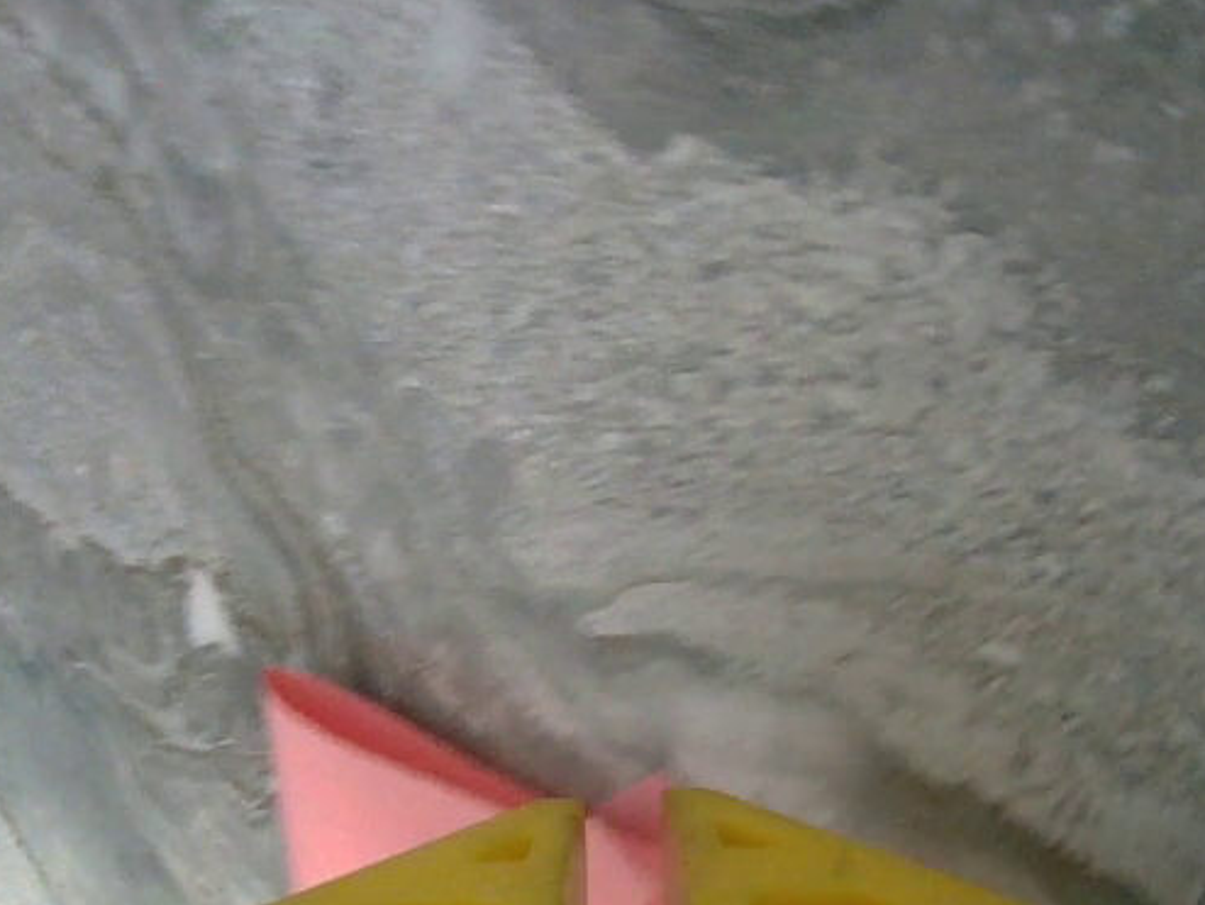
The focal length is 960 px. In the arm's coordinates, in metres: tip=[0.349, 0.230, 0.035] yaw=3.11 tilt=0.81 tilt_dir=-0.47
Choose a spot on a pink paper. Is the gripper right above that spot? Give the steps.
Pink paper: pixel (371, 789)
Going straight down, the gripper lands at: (736, 779)
Error right in the image ≈ -0.063 m
Error up in the image ≈ -0.018 m
Image right, in the arm's axes = (cos(yaw), sin(yaw)) = (cos(3.11), sin(3.11)) = (-1.000, 0.032)
Image up, in the arm's axes = (-sin(yaw), cos(yaw)) = (-0.032, -1.000)
Move = error right × image right + error up × image up = -0.063 × (-1.000, 0.032) + (-0.018) × (-0.032, -1.000) = (0.064, 0.016) m
Target = tip + move = (0.349, 0.230) + (0.064, 0.016) = (0.413, 0.246) m
Distance to move = √(0.064² + 0.016²) = 0.066 m
Lined up (within 0.02 m)? 0.066 ≥ 0.02, so no
